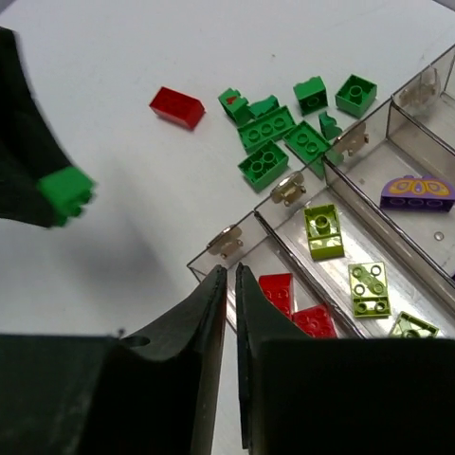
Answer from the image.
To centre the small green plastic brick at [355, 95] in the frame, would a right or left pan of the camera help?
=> Right.
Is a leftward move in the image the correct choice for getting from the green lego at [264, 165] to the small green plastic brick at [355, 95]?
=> No.
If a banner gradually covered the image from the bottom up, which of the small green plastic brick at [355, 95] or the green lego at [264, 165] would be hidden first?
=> The green lego.
